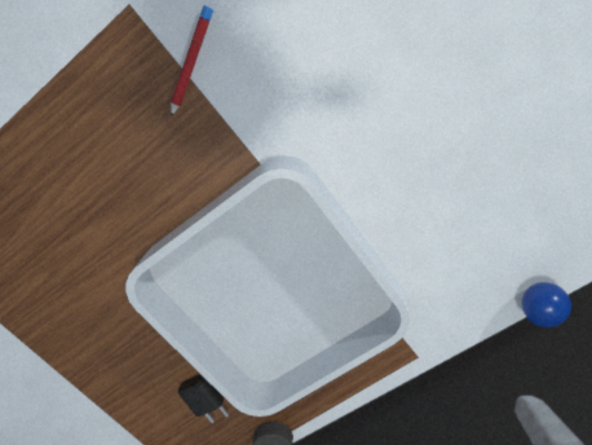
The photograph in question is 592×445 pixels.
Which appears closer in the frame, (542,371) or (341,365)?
(341,365)

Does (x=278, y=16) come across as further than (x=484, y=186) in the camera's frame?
No

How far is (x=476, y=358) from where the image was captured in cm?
92.0

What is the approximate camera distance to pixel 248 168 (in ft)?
1.40

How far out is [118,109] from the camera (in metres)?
0.41

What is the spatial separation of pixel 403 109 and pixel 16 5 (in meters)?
0.33

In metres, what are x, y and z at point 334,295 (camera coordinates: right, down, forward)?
(0.038, 0.073, 0.466)

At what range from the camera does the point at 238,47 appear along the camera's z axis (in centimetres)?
38.9

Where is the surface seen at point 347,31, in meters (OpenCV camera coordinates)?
(0.041, -0.154, 0.381)

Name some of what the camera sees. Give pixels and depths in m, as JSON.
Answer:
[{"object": "charger", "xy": [202, 396], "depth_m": 0.495}, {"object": "pen", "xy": [191, 57], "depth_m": 0.385}, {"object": "cylinder", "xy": [273, 443], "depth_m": 0.514}, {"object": "ball", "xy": [546, 304], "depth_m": 0.421}, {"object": "tray", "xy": [270, 290], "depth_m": 0.467}]

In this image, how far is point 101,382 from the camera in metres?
0.52

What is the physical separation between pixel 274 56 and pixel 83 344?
357 millimetres

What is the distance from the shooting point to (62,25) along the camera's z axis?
15.30 inches

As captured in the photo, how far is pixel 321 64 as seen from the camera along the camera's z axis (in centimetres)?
39.1

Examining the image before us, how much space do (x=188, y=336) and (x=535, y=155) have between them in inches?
14.34

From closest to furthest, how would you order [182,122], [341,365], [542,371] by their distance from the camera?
[182,122] < [341,365] < [542,371]

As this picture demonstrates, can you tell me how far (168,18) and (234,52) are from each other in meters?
0.06

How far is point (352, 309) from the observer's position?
471 millimetres
